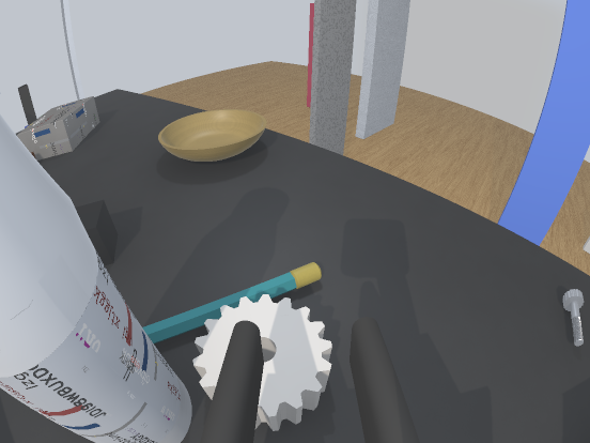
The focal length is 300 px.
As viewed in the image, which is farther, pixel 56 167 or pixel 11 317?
pixel 56 167

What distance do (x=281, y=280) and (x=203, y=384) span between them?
2.57 inches

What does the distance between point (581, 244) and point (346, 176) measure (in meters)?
2.231

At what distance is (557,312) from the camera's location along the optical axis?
5.08 inches

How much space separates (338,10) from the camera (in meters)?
1.080

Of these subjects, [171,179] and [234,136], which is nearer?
[171,179]

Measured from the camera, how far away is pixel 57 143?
0.286 m

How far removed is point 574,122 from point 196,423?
4.681 ft

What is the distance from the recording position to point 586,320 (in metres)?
0.121

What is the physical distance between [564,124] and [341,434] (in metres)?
1.379

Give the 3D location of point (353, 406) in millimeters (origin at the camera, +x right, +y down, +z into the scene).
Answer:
(23, 72, 103)

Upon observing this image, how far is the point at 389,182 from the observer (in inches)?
9.19

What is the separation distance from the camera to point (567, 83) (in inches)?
29.78

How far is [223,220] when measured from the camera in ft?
0.632

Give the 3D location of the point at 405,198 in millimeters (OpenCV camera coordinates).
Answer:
(82, -18, 216)

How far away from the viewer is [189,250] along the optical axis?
0.171m

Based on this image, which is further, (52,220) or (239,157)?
(239,157)

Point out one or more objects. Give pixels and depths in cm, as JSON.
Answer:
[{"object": "bolt", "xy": [574, 304], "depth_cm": 12.1}, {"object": "pencil", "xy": [213, 308], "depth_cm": 12.9}, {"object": "cube", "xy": [99, 229], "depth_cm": 14.9}, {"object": "gear", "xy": [283, 368], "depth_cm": 9.4}, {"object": "bottle", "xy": [48, 290], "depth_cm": 3.8}, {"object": "bowl", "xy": [213, 134], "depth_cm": 29.5}]
